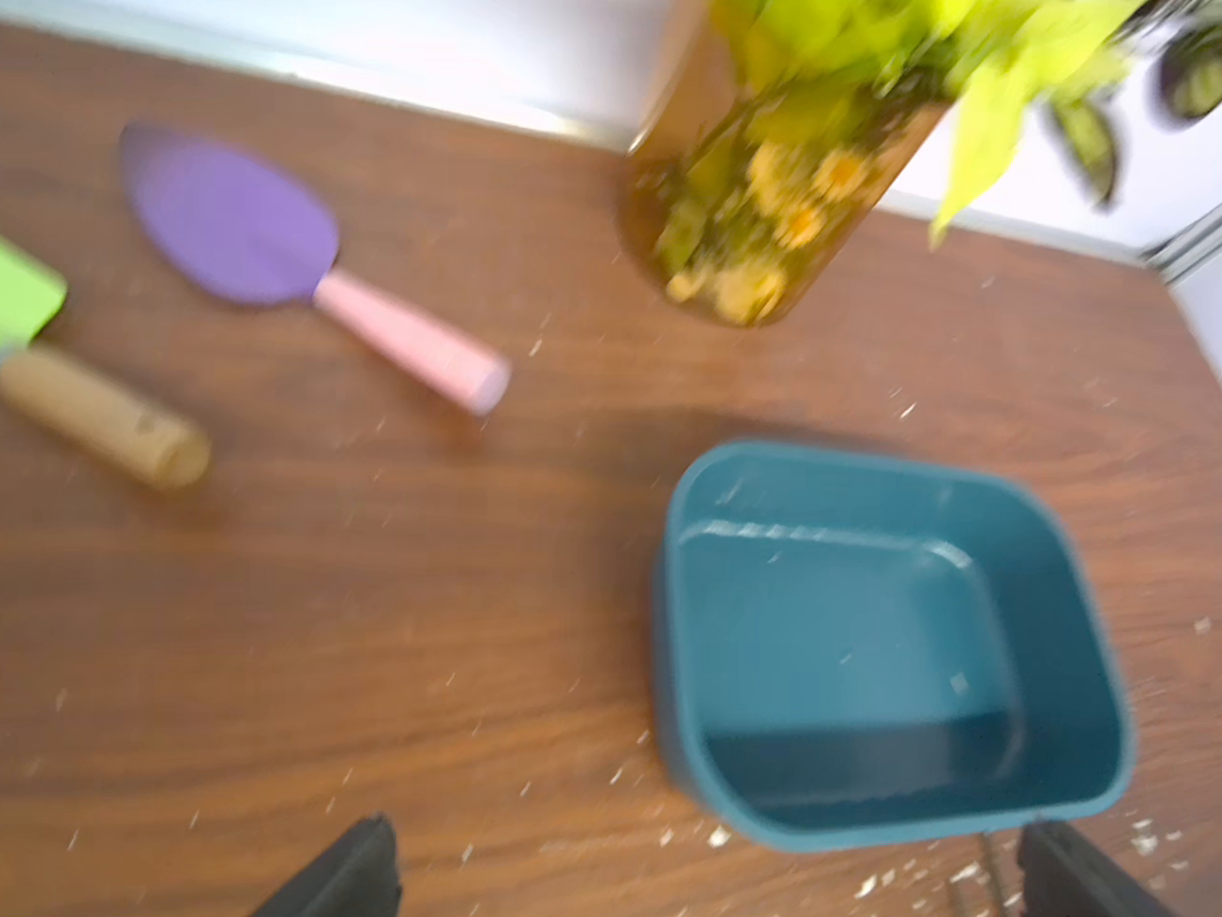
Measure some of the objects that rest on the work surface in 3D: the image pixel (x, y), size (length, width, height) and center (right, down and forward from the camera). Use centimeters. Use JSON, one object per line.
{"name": "purple trowel", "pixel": [242, 228], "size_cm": [21.9, 6.5, 3.8], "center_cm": [-14.3, -8.8, 33.7]}

